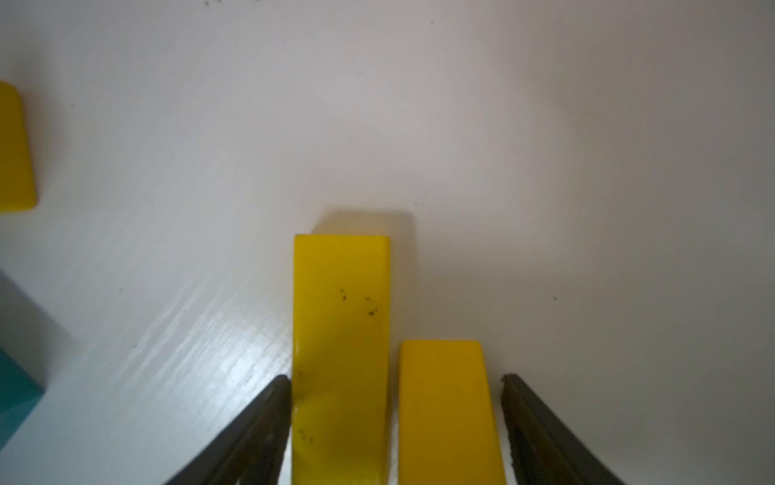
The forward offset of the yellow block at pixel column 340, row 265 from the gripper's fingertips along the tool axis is 0.9 centimetres.
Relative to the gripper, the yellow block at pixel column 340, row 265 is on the left.
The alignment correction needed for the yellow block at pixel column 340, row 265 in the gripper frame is 1.7 centimetres to the left and 4.3 centimetres up.
